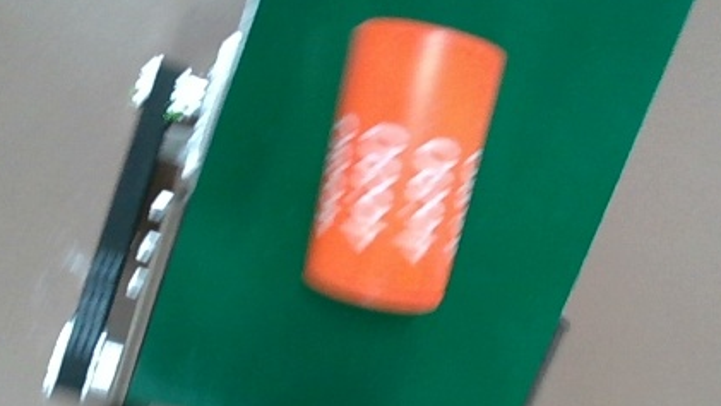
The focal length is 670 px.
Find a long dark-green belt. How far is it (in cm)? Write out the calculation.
Location: (540, 96)
Opposite edges: (244, 54), (615, 180)
Apparent size = √((615 − 244)² + (180 − 54)²) = 392 px
Actual size ≈ 14.0 cm
Distance from the camera = focal length × actual size ÷ apparent size = 670 × 14.0 ÷ 392 = 23.9 cm
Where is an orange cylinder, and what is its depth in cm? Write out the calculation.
Location: (403, 167)
Opposite edges: (371, 307), (434, 26)
Apparent size = √((434 − 371)² + (307 − 26)²) = 288 px
Actual size ≈ 9.1 cm
Distance from the camera = focal length × actual size ÷ apparent size = 670 × 9.1 ÷ 288 = 21.2 cm
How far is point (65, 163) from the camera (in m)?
0.28
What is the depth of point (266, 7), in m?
0.21
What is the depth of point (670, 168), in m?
0.33
